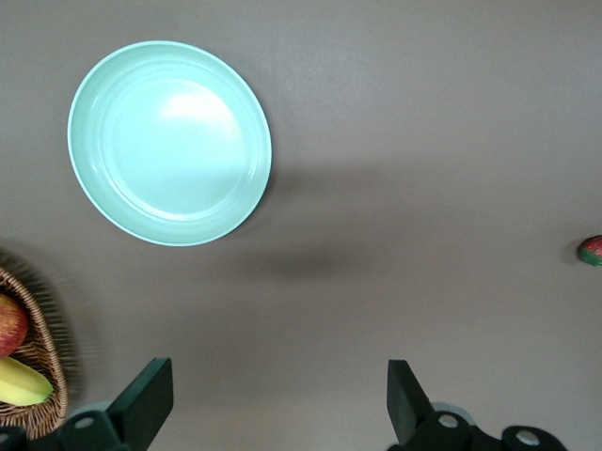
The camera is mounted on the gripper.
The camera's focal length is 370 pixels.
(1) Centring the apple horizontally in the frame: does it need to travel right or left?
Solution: Right
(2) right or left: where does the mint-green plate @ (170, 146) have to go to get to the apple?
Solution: Left
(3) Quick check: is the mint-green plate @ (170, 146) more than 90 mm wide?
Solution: Yep
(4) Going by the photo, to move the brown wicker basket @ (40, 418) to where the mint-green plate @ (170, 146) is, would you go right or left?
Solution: Right
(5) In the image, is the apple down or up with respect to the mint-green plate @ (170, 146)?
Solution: Down
